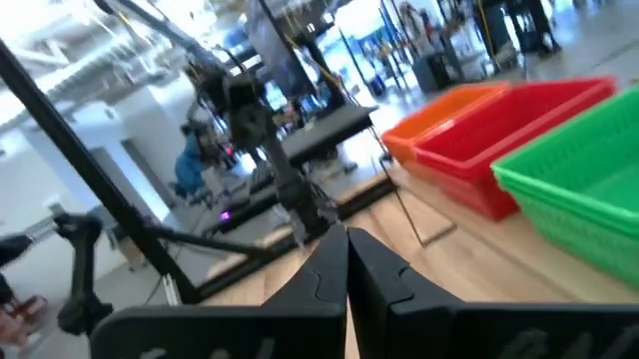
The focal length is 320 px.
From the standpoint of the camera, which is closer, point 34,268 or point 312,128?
point 312,128

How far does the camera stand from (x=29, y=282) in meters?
3.63

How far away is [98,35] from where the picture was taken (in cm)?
394.7

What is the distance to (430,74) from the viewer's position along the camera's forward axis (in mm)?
3984

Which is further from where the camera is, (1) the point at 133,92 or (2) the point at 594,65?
(1) the point at 133,92

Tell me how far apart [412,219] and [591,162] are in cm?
41.3

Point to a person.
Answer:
[190, 164]

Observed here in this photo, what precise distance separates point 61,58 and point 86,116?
78.3 centimetres

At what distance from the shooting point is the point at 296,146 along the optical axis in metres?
1.23

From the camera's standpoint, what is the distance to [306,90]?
3.677 feet

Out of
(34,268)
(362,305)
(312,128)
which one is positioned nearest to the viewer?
(362,305)

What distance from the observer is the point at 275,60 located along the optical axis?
124.0 cm

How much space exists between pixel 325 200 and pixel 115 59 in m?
4.56

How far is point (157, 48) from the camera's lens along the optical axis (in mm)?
4365

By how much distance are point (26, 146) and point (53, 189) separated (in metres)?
0.61

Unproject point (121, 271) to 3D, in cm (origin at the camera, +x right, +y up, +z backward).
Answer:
(-251.9, -117.3, -412.1)

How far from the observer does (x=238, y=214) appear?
114.8 centimetres

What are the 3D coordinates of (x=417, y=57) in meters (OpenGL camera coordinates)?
(1.340, 1.635, -4.231)
